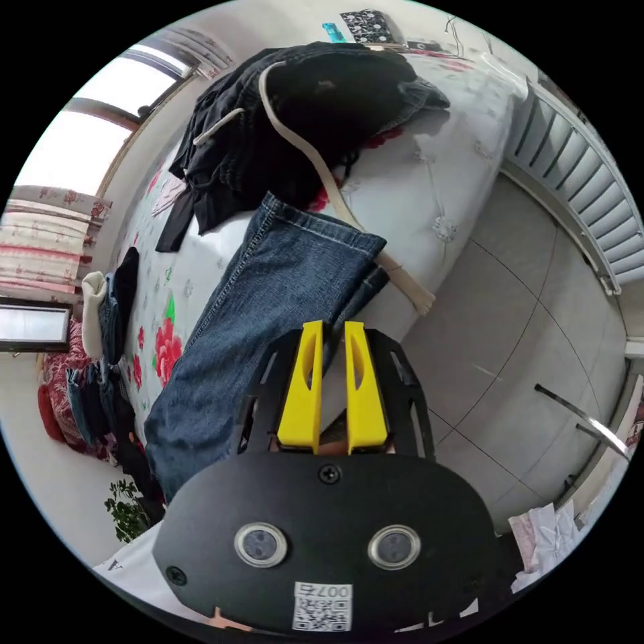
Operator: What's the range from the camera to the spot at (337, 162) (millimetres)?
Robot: about 201 millimetres
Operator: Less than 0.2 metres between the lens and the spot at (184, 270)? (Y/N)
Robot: N
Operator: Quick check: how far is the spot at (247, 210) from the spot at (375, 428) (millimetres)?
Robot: about 337 millimetres
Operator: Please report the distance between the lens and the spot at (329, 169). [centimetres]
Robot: about 20.3 centimetres
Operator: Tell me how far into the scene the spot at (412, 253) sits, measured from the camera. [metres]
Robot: about 0.174 metres
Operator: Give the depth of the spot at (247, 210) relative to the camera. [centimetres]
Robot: about 26.1 centimetres
